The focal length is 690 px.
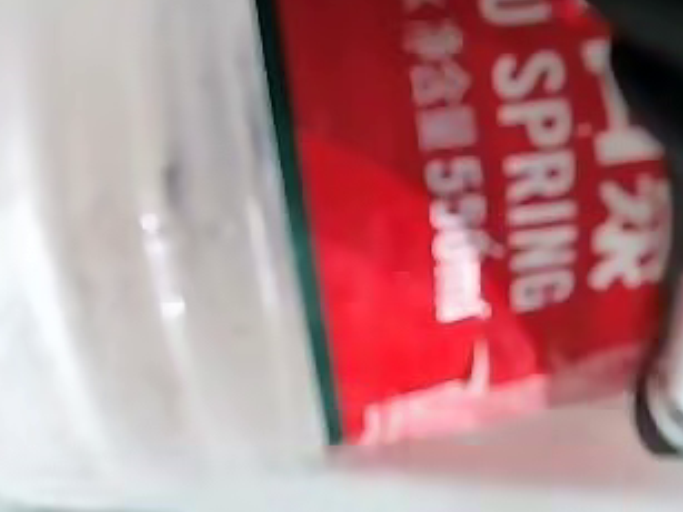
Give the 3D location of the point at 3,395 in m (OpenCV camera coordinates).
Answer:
(-0.035, 0.015, 0.076)

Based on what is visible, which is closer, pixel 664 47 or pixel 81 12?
pixel 664 47

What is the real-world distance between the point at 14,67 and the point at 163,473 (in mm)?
45

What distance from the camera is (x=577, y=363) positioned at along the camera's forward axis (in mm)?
77

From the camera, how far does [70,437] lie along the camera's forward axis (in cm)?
7.8

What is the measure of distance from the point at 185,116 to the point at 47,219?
16 mm

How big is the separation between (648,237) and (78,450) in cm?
6.5

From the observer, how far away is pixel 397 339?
0.074 m

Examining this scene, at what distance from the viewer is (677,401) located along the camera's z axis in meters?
0.077

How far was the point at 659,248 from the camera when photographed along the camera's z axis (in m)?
0.072

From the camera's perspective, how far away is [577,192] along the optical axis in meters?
0.070

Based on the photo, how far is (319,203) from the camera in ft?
0.233

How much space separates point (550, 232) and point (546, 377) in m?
0.017

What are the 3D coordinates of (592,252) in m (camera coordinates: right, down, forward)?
(0.027, 0.000, 0.072)

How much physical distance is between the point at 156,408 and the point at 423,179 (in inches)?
1.47

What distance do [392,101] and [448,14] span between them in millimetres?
11

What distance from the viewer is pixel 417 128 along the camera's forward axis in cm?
7.1

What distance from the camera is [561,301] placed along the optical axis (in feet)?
0.243

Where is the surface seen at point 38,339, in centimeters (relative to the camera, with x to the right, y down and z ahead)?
(-3.0, 0.9, 7.4)
